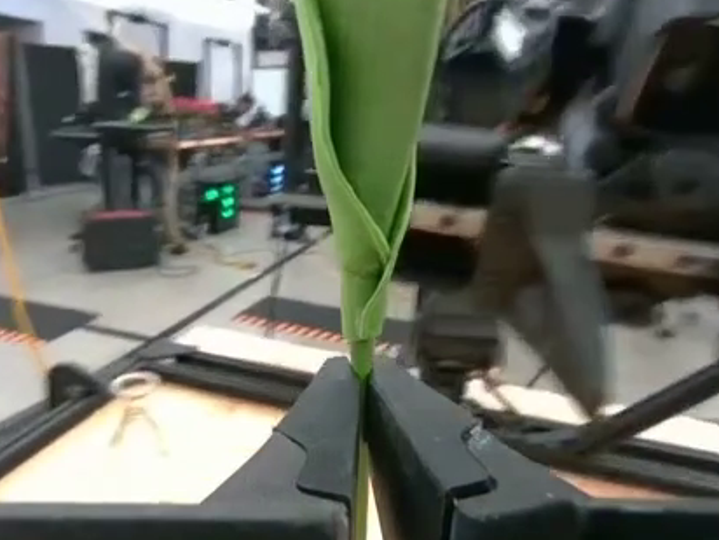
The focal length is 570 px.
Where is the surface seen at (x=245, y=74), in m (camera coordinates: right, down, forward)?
(-1.138, -1.921, 5.555)

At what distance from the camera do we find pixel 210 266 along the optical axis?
4.150 m

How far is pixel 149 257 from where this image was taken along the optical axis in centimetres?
388.8

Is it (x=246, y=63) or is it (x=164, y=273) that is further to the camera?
(x=246, y=63)

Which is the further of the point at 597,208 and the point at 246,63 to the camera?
the point at 246,63

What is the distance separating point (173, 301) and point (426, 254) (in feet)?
11.183

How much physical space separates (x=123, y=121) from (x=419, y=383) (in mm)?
4468

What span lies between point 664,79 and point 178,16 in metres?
5.881

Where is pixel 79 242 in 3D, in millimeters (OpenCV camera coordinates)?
(-2280, -229, 4396)

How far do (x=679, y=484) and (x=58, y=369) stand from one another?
0.666 metres

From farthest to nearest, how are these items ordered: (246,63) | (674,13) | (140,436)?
(246,63) > (140,436) > (674,13)

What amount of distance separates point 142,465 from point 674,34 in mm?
454

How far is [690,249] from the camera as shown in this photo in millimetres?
201

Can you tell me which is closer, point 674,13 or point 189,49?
point 674,13

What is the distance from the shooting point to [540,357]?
0.181 metres

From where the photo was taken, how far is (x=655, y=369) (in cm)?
296.3

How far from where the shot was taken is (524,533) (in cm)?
4.4

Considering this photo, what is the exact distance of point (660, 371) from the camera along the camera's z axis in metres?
2.943

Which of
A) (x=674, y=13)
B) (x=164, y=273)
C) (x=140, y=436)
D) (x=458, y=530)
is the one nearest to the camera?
(x=458, y=530)

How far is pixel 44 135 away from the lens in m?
5.381

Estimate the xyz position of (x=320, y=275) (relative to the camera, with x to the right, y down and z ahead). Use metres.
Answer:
(-0.300, 0.042, 4.171)

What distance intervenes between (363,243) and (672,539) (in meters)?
0.062

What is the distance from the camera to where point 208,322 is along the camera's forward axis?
10.344 feet
